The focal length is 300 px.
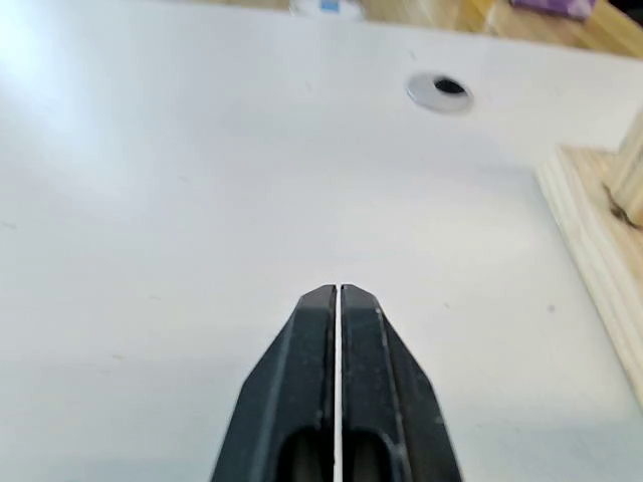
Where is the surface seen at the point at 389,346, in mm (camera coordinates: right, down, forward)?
(13, 18, 67)

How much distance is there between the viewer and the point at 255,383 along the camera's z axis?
0.062 meters

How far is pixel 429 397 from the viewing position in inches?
2.36

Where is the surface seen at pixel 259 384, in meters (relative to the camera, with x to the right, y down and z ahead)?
(-0.014, 0.024, 0.061)

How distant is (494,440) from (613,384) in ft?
0.246

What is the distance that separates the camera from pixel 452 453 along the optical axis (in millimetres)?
56

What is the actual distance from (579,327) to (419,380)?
0.158 m

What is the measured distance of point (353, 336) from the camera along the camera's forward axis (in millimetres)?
68

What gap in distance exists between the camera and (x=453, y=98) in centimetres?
28.6

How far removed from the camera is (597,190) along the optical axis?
190 millimetres

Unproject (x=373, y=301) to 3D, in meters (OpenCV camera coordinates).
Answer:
(0.011, 0.010, 0.078)

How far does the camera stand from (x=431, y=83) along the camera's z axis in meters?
0.298

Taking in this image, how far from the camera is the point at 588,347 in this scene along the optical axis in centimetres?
16.0

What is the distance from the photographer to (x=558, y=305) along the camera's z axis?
0.173m
